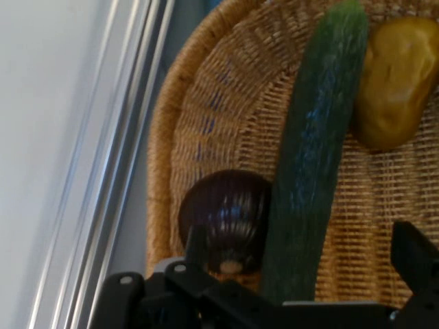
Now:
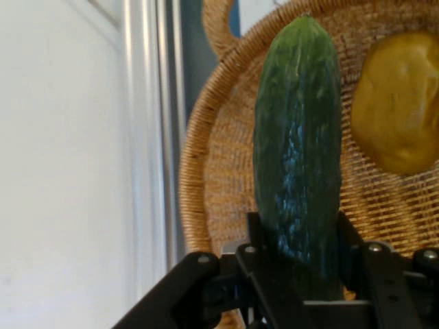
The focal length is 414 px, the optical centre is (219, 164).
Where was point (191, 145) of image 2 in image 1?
[182, 65]
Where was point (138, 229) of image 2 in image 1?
[80, 154]
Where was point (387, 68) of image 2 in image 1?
[392, 42]
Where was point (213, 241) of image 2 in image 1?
[173, 172]
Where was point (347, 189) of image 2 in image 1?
hidden
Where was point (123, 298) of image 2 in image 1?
[41, 221]
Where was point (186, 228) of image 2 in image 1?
[149, 149]
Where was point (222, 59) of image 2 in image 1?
out of view
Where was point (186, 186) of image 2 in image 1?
[165, 105]
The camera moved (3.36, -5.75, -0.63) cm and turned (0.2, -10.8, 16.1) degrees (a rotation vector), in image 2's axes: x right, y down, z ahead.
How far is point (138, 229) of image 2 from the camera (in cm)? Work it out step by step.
Same point in image 1: (80, 154)
Lens distortion: small
With the camera's turn undone = (80, 154) rotated by (-0.2, 10.8, -16.1) degrees = (164, 182)
Shift in y = 182 - 229 = -47 px
Pixels from centre = 182 - 164 = 18 px
Depth = (focal length × move down - pixels from centre × move ahead) / shift = (414 × (-5.75) - 18 × (-0.63)) / (-47) = (-2380.5 - (-11.34)) / (-47) = -2369.16 / (-47) = 50.4 cm
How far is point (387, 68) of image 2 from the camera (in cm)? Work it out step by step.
Same point in image 1: (392, 42)
Lens distortion: small
With the camera's turn undone = (392, 42) rotated by (-0.2, 10.8, -16.1) degrees = (445, -27)
Shift in y = -27 - 68 = -95 px
Pixels from centre = -27 - 164 = -191 px
Depth = (focal length × move down - pixels from centre × move ahead) / shift = (414 × (-5.75) - (-191) × (-0.63)) / (-95) = (-2380.5 - 120.33) / (-95) = -2500.83 / (-95) = 26.3 cm
